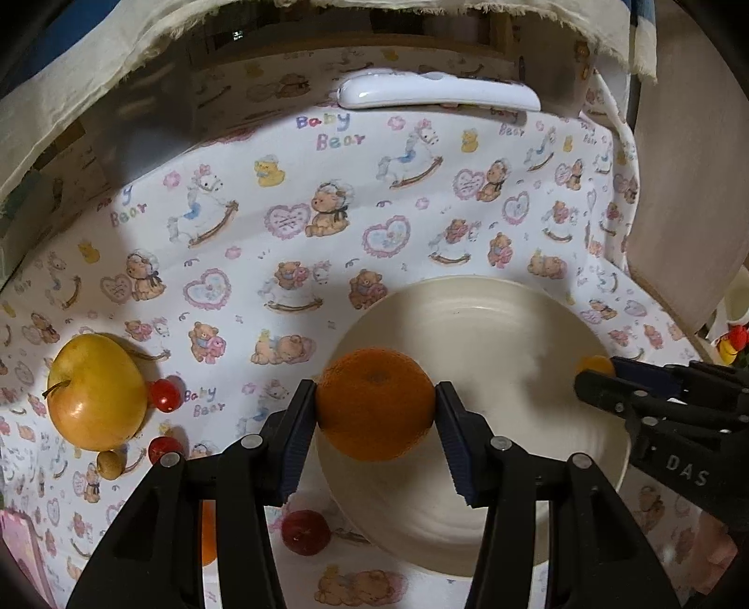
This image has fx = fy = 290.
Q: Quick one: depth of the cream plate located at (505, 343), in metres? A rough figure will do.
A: 0.19 m.
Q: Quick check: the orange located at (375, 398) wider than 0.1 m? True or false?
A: False
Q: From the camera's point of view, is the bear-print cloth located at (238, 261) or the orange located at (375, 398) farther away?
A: The bear-print cloth, it's more distant.
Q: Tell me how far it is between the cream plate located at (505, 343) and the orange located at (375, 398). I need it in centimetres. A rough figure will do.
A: Approximately 13 cm.
